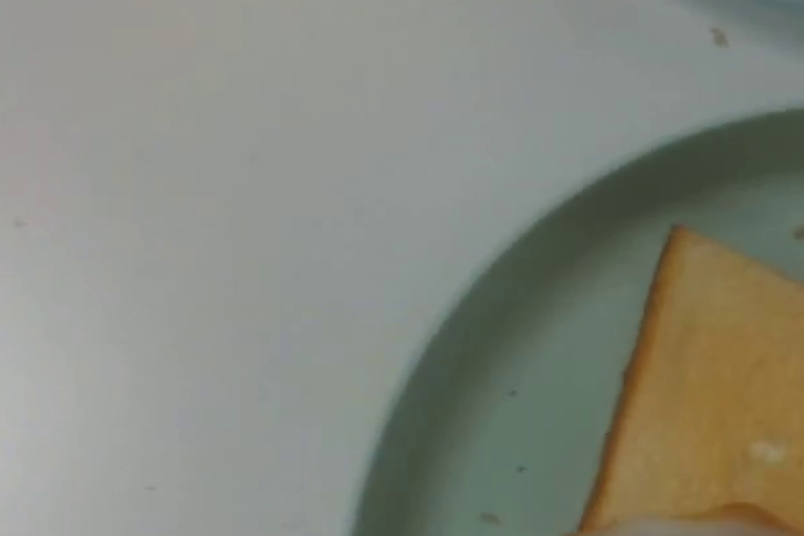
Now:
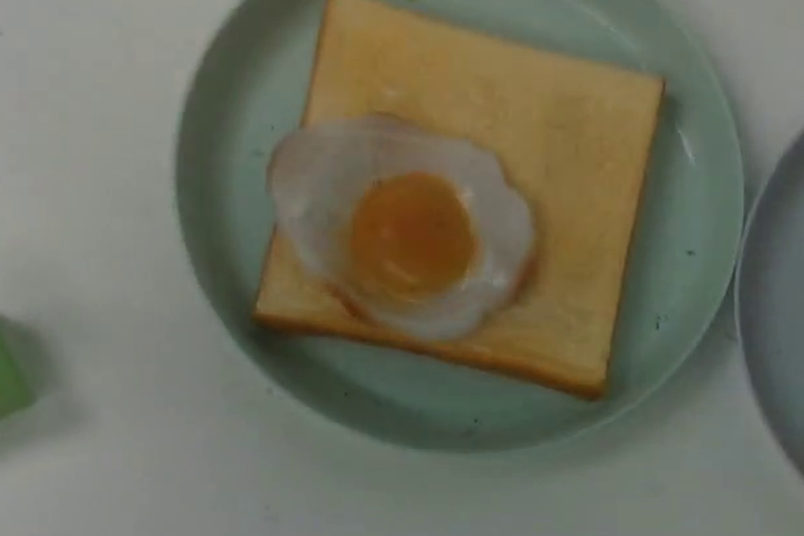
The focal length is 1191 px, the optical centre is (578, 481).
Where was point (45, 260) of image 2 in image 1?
out of view
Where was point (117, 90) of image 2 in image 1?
[234, 368]
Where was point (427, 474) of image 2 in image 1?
out of view
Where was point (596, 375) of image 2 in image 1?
out of view
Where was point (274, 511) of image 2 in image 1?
out of view
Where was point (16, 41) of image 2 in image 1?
[50, 254]
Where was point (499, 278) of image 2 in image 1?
out of view
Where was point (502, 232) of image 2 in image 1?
out of view
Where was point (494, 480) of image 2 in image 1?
out of view
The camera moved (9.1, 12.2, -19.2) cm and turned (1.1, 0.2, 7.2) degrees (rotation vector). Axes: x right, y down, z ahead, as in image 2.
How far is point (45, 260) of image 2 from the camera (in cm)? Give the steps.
Match in image 1: out of view, so can't triangulate
Depth ~ 38.9 cm
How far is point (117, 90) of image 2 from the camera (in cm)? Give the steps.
Match in image 1: (234, 368)
Lens distortion: small
Corrected for the turn = (234, 368) rotated by (-1.1, -0.2, -7.2) degrees = (220, 435)
Parallax in y = 435 - 90 = 345 px
Pixels from centre = 435 - 481 = -46 px
Depth = (focal length * move down - pixels from centre * move ahead) / parallax = (1191 * 12.2 - (-46) * (-19.2)) / 345 = (14530.2 - 883.2) / 345 = 13647 / 345 = 39.6 cm
